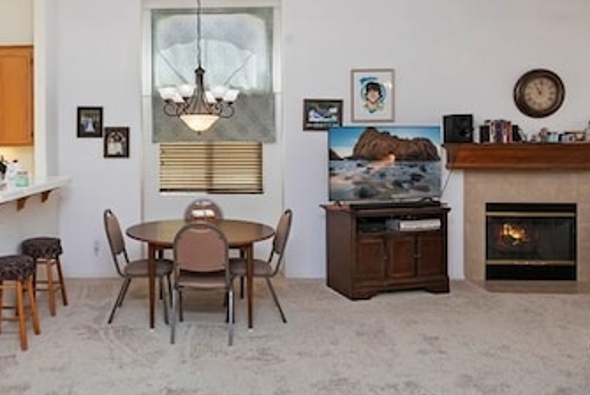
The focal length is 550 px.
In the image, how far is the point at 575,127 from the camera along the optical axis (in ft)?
20.0

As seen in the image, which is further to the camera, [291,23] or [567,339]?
[291,23]

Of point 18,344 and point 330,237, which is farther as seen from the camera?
point 330,237

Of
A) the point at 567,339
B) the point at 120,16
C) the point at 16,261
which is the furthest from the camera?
the point at 120,16

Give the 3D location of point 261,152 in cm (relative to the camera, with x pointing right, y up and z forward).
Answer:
(-38, 49, 583)

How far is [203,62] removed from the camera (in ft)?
18.2

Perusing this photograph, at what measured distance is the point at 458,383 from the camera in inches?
139

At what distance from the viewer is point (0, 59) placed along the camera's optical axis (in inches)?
187

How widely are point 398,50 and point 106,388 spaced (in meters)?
4.29

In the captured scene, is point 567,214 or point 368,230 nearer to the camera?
point 368,230

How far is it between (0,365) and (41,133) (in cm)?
231

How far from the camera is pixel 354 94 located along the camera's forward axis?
226 inches

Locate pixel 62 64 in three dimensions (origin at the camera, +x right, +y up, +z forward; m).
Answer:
(-2.39, 1.36, 5.18)

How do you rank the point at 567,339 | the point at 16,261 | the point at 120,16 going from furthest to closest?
the point at 120,16, the point at 567,339, the point at 16,261

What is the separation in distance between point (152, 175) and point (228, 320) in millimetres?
2213

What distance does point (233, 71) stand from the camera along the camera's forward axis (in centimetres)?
561

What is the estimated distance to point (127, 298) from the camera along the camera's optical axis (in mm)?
4826

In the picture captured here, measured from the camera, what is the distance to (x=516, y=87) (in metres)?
5.97

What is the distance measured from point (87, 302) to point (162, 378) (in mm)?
1707

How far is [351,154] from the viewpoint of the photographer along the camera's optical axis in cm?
542

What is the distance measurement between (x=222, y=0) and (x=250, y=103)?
1.13m

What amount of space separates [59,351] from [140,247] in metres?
2.20

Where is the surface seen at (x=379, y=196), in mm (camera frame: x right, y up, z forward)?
(767, 33, 5523)
